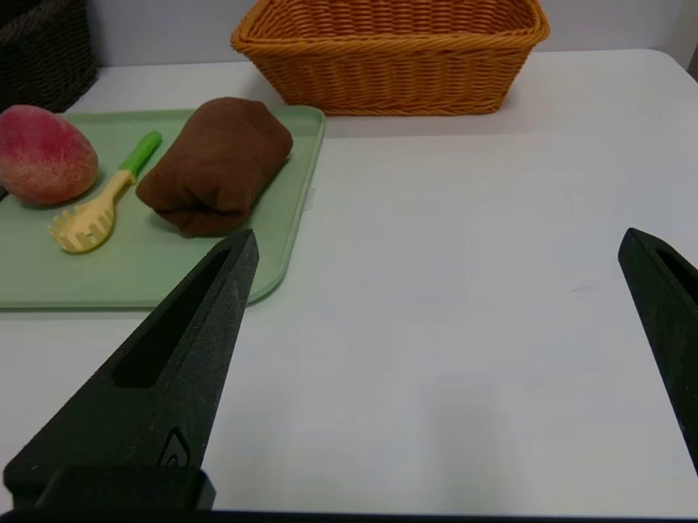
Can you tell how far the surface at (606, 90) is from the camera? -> 0.48 m.
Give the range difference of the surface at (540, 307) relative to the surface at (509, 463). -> 0.06 m.
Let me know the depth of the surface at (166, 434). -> 0.07 m.
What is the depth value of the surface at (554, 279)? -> 0.30 m.
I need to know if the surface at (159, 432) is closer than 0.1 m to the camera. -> Yes.
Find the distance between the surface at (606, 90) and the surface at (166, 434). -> 0.55 m.
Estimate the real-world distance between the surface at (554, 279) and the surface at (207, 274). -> 0.26 m.
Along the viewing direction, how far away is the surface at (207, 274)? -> 0.10 m.
